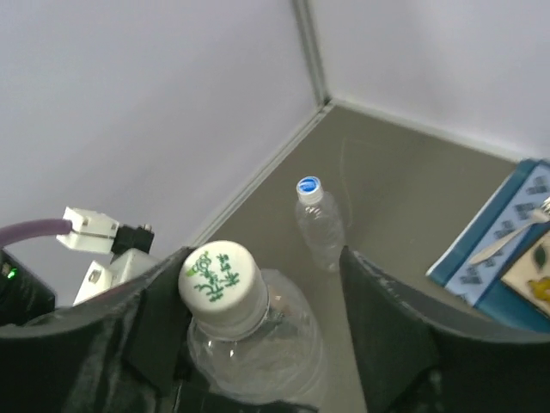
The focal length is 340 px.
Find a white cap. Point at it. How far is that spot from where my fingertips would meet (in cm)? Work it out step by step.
Where the fingertips would meet: at (266, 255), depth ≈ 14.9 cm
White cap: at (222, 287), depth ≈ 11.7 cm
Forward = object depth - fingertip depth = 11.7 - 14.9 = -3.2 cm
Right of the fingertips ≈ -1.5 cm
Down from the fingertips ≈ 0.7 cm
Total distance = √(forward² + right² + down²) = √((-3.2)² + (-1.5)² + 0.7²) = 3.6 cm
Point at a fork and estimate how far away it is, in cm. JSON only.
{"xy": [541, 214], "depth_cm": 53.8}
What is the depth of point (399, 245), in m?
0.59
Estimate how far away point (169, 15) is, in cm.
54.4
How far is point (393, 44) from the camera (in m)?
0.65
